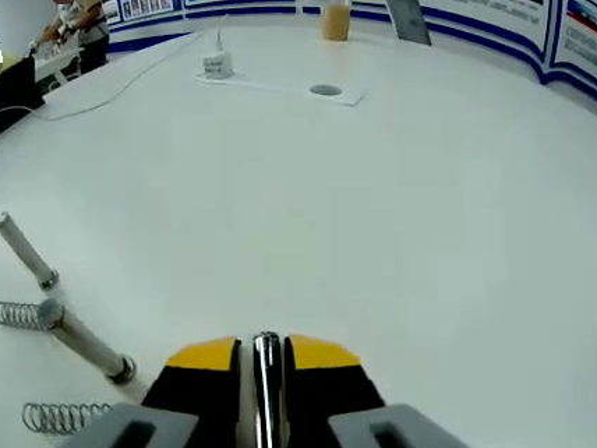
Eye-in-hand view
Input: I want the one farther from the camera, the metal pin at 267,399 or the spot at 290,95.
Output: Checking the metal pin at 267,399 against the spot at 290,95, the farther from the camera turns out to be the spot at 290,95.
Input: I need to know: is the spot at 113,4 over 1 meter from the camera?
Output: Yes
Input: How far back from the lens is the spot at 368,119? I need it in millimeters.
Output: The z-distance from the camera to the spot at 368,119 is 289 millimeters.
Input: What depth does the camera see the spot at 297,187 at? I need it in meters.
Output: Measured from the camera, the spot at 297,187 is 0.206 meters away.
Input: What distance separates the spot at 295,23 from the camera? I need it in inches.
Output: In this image, the depth of the spot at 295,23 is roughly 73.1 inches.
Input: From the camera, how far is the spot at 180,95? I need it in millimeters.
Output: Relative to the camera, the spot at 180,95 sits at a depth of 350 millimeters.
